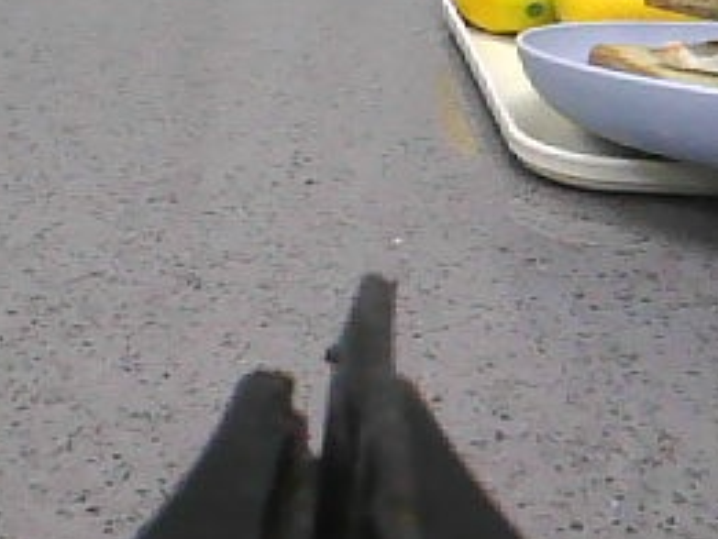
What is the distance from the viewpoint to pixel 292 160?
48.2 cm

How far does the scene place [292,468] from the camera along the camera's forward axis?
0.111m

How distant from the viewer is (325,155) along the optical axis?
1.597 feet

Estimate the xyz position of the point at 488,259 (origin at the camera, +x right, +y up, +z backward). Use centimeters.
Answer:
(3.9, 0.3, -41.2)

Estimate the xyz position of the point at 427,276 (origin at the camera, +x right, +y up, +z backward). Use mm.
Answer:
(20, -2, -396)

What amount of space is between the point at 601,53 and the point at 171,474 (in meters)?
0.298

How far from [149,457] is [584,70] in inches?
8.10

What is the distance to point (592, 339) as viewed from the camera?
367mm

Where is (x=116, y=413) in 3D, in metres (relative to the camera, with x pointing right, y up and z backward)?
(-0.056, -0.033, -0.315)

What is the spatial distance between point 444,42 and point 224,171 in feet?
0.731

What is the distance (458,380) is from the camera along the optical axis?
1.120ft

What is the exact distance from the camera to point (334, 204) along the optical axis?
443 millimetres

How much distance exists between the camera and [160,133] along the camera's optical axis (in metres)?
0.497

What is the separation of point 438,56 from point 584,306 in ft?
0.872

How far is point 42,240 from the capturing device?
0.402 m

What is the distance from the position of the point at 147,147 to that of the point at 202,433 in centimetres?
19.5

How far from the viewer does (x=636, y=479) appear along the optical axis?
1.009 ft
